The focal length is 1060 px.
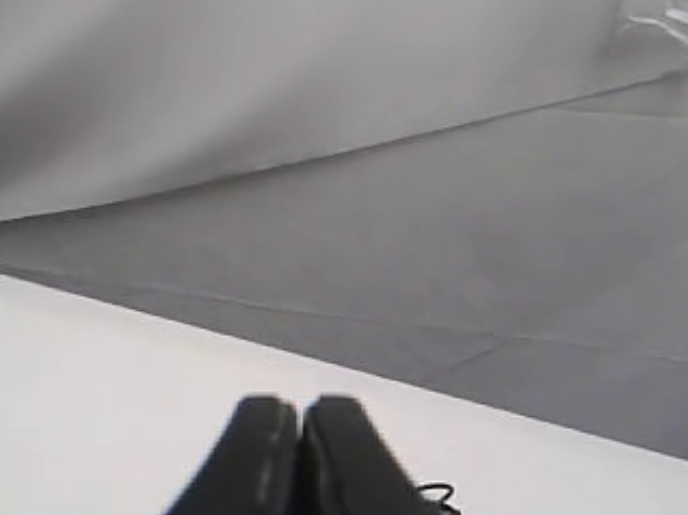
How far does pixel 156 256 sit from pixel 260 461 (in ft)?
3.717

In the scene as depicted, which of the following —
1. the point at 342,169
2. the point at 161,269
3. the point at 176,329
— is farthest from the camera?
the point at 161,269

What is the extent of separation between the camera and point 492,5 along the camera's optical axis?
101.8cm

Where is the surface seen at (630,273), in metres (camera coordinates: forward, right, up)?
(1.062, 0.279, -0.015)

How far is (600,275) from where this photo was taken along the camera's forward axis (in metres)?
1.071

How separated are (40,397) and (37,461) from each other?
7.3 centimetres

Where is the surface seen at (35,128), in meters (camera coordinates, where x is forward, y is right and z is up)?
(1.191, -0.350, 0.146)

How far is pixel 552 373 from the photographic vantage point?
3.647ft

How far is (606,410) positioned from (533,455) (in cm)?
47.5

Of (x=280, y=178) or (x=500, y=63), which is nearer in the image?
(x=500, y=63)

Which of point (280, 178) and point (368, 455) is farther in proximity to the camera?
point (280, 178)

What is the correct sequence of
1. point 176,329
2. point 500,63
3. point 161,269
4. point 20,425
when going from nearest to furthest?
point 20,425 < point 176,329 < point 500,63 < point 161,269

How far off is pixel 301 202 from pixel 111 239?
24.2 cm

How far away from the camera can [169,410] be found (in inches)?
25.12

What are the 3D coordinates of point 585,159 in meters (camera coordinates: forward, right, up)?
(1.043, 0.232, 0.095)

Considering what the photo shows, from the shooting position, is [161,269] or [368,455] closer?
[368,455]

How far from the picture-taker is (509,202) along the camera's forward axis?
1.076 metres

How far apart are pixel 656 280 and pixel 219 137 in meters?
0.464

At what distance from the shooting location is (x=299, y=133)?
110.6cm

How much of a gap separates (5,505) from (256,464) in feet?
1.511

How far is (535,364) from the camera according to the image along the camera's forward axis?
1.116 meters

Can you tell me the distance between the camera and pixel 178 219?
1188 mm

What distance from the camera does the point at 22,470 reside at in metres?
0.549
